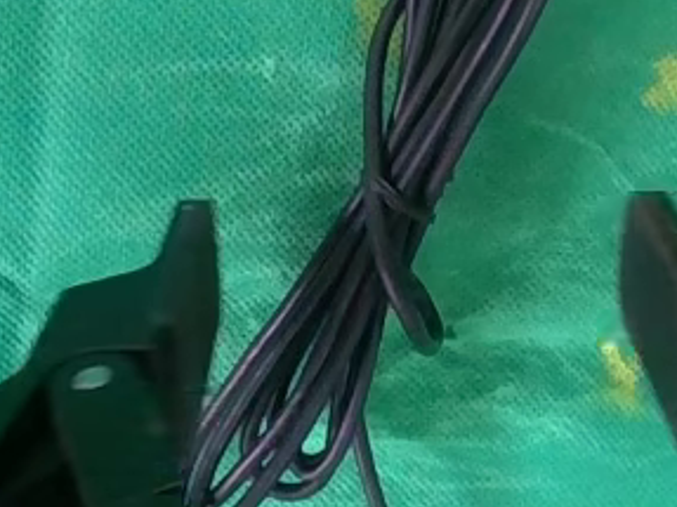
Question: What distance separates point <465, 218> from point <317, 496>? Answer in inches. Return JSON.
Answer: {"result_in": 2.4}

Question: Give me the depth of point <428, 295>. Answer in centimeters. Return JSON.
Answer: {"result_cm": 18.7}

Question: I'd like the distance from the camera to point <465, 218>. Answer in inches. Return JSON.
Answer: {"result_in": 7.4}

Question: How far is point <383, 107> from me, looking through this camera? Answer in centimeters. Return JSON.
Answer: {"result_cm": 17.2}

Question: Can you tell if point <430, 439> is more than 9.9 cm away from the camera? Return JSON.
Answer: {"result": true}

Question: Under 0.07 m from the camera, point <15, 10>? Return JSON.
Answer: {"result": false}

